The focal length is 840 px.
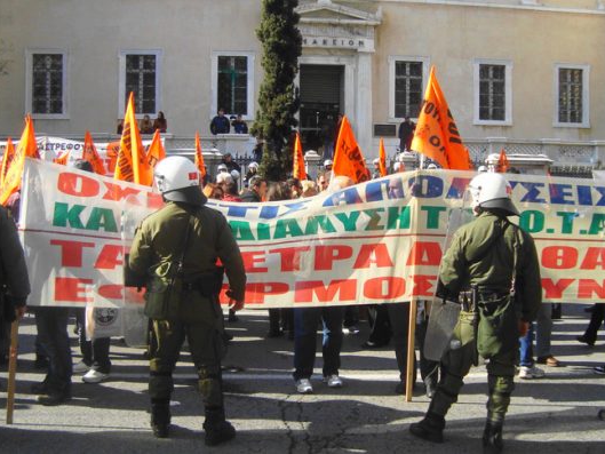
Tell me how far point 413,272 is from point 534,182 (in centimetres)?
140

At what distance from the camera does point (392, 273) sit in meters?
7.12

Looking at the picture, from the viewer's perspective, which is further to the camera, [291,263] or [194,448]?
[291,263]

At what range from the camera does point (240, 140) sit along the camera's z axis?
2585 cm

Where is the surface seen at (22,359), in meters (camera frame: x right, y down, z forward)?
(-2.87, 1.36, 8.63)

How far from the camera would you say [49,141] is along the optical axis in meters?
17.1

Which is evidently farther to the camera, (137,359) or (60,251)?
(137,359)

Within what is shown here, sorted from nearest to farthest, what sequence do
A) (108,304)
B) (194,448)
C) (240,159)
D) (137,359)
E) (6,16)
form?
(194,448), (108,304), (137,359), (240,159), (6,16)

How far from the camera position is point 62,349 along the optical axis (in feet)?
22.9

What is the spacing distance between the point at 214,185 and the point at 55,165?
3.51 metres

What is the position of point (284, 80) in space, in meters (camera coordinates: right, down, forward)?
(-0.54, -4.30, 24.67)

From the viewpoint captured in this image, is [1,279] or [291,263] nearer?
[1,279]

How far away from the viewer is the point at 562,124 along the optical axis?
32817 millimetres

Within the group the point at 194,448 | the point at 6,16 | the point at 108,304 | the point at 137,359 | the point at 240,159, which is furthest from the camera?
the point at 6,16

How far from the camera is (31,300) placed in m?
6.61

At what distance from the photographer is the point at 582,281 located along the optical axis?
741cm

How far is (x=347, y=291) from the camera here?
7182 millimetres

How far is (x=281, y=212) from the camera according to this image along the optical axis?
732cm

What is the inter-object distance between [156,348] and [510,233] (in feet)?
8.34

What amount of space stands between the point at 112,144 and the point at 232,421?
927 centimetres

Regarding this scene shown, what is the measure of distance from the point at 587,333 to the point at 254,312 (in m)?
4.51

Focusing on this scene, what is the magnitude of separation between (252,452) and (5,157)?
622cm

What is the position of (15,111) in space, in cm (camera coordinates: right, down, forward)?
(-1021, -411, 3004)
